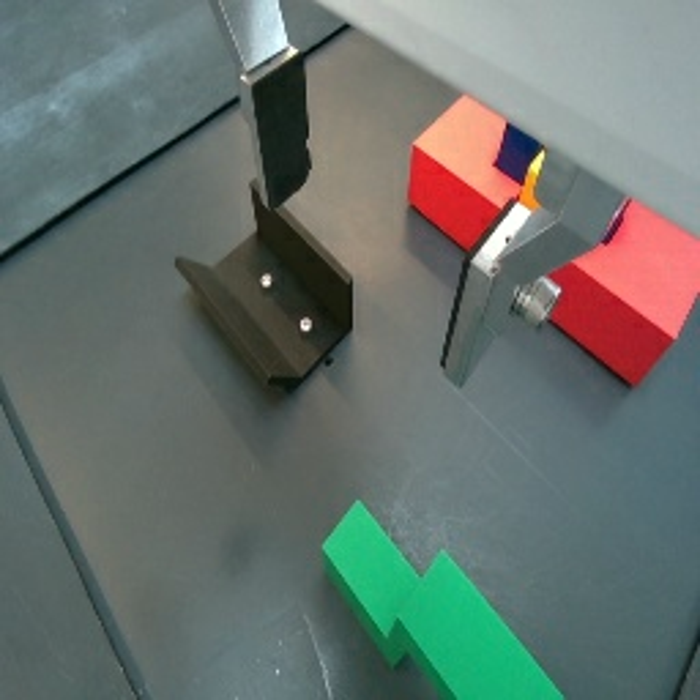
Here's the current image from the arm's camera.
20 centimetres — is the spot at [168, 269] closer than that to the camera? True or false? false
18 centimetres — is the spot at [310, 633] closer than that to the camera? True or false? false
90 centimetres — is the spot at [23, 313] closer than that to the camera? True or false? true
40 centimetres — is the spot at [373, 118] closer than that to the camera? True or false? false
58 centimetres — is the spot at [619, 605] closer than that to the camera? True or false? true
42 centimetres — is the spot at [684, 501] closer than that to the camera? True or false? true
